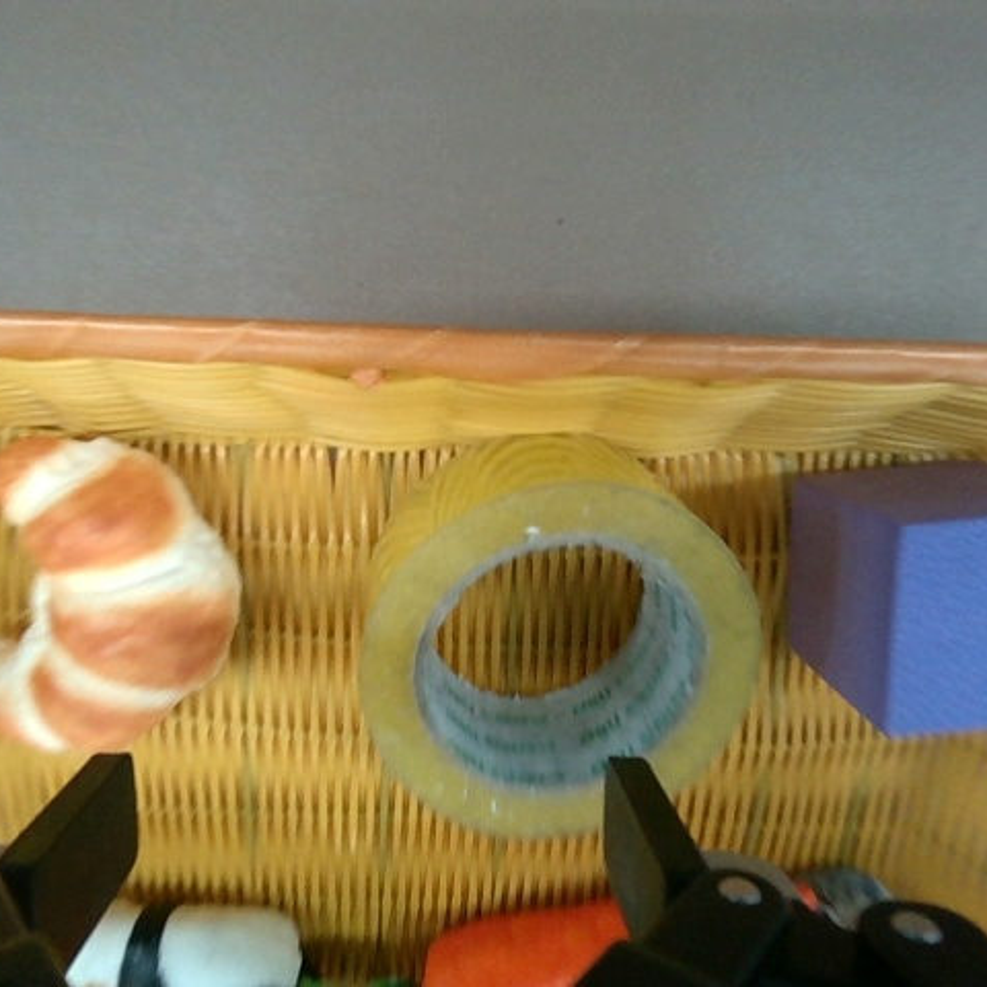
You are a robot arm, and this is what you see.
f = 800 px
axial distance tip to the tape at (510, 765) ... 7.0 centimeters
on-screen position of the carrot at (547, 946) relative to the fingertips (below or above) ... below
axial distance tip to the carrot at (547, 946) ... 9.6 centimeters
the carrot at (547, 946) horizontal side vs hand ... right
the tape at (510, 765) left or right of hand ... right
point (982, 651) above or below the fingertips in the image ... above
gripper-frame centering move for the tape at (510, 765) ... 3.7 centimeters right, 2.2 centimeters down
